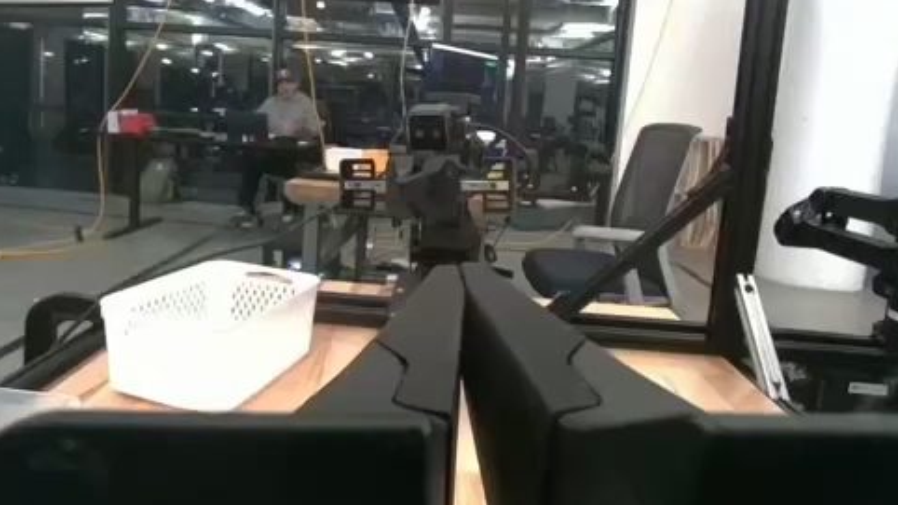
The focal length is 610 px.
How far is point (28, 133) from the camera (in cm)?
493.5
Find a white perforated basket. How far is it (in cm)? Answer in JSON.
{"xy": [213, 356], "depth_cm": 52.2}
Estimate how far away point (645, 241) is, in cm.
75.4
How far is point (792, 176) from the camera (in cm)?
392.5
